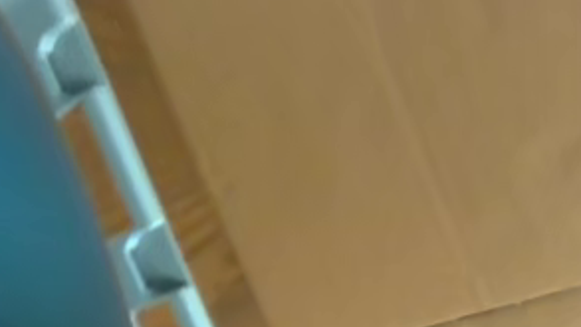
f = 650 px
camera range to point (x=112, y=149)	308 mm
depth reading for point (x=439, y=250)	428 mm
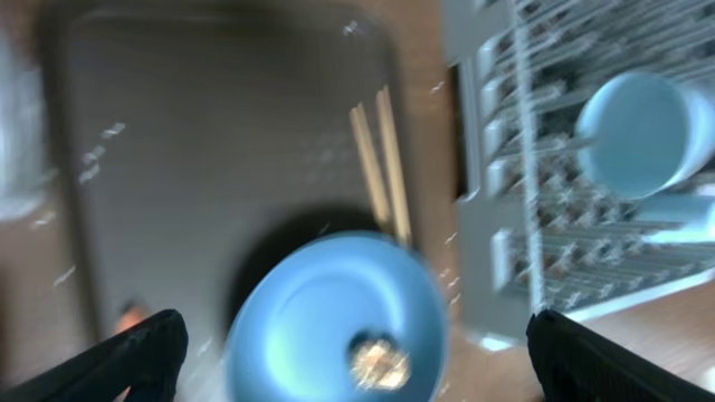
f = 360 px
camera range to point (x=108, y=27)	279 mm
depth reading for point (x=575, y=187)	471 mm
